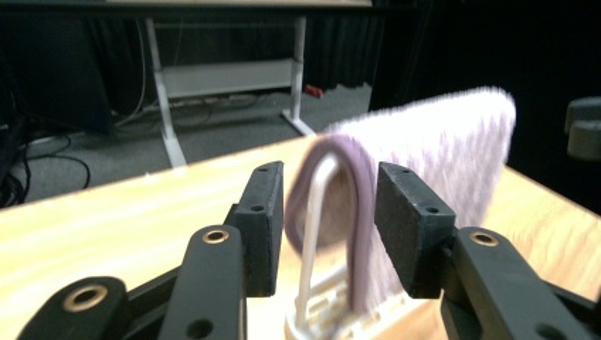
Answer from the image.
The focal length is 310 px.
depth of point (362, 101) roughly 2.35 m
Tell me the distance from the camera to point (122, 29). roughly 1.60 m
Tell me how far into the scene point (550, 157) sits, measured from the camera. roughly 1.08 m
Point (63, 78): more than 3 m from the lens or not? Yes or no? no
Need the farther of point (501, 57) and point (63, 135) from the camera. point (63, 135)
how far apart point (122, 29) and point (362, 101) roughly 1.60 m
Camera distance of point (71, 182)? roughly 1.33 m
